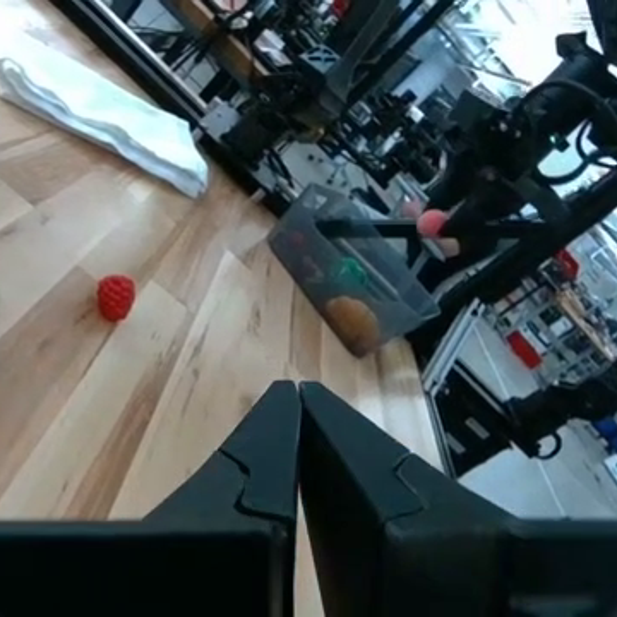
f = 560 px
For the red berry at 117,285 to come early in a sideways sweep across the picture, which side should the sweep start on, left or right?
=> left
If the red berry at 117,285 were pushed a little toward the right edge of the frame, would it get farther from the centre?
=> no
